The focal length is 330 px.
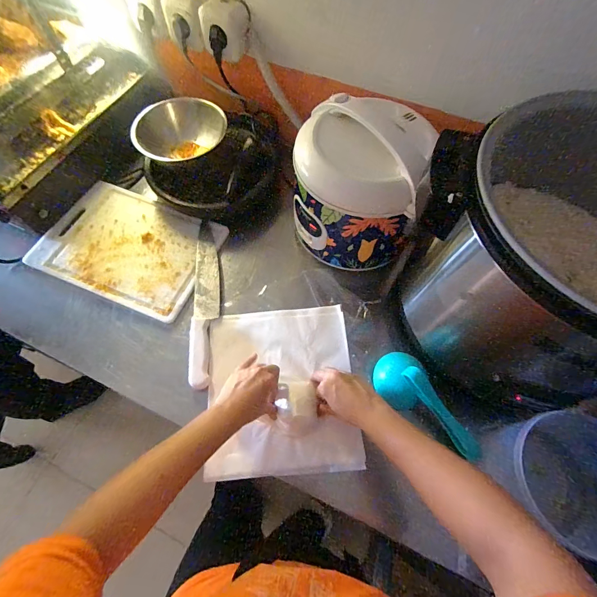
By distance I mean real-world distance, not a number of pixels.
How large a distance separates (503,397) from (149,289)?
2.106 feet

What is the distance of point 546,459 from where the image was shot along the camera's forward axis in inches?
21.25

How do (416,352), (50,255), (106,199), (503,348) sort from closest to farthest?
(503,348)
(416,352)
(50,255)
(106,199)

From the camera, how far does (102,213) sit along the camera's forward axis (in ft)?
2.358

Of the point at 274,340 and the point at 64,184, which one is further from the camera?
the point at 64,184

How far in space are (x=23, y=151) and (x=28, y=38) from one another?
0.257 meters

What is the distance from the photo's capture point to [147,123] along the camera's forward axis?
0.687m

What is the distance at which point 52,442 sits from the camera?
1.257 meters

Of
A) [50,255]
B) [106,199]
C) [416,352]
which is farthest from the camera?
[106,199]

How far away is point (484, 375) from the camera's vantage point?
1.714 ft

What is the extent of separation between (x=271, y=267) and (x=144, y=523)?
0.473 m

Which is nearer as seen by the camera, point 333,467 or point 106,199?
point 333,467

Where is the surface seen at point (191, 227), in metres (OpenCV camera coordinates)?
(-0.228, -0.152, 0.710)

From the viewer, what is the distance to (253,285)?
671 mm

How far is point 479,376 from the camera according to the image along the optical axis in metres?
0.527

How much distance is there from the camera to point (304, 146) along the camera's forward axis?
545 millimetres

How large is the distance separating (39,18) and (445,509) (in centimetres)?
93.7

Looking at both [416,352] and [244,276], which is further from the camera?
[244,276]

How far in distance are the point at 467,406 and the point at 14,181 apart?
886mm

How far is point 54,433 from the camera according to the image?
49.57 inches

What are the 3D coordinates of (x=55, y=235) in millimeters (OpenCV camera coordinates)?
(-504, -130, 689)

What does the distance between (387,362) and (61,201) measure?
2.429 feet

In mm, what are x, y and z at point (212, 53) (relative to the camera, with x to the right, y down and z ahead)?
(-164, -468, 633)
